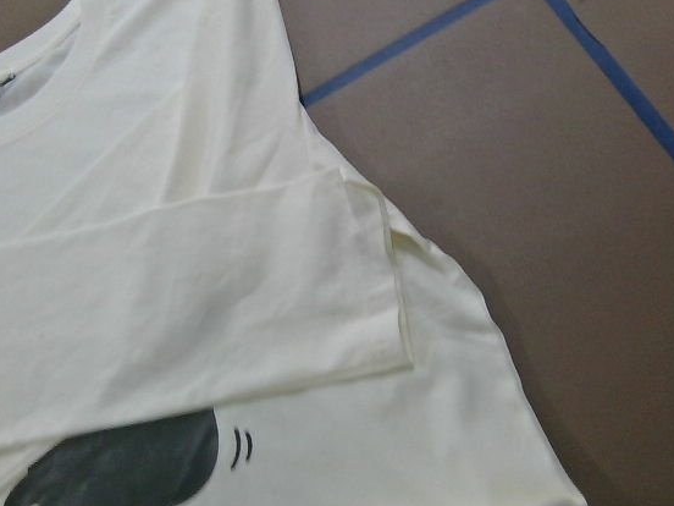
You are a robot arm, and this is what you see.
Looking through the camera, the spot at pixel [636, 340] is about 29 centimeters away.
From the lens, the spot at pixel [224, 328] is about 31 centimeters away.
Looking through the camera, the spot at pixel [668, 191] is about 30 centimeters away.
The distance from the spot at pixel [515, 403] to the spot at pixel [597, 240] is 10 centimeters.
